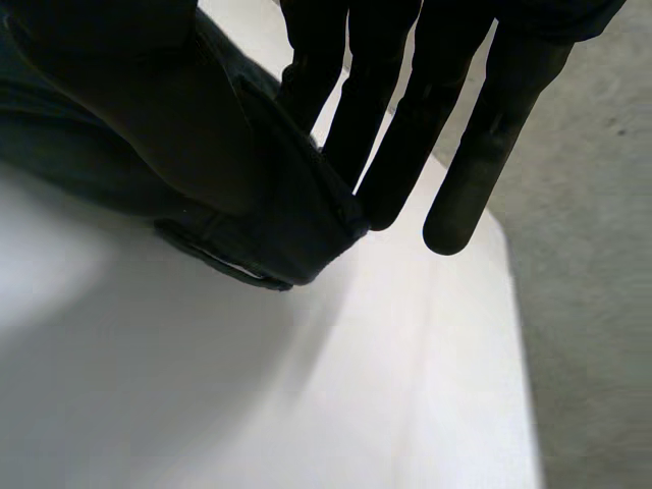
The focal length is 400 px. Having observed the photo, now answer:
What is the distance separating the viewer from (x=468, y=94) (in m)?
0.604
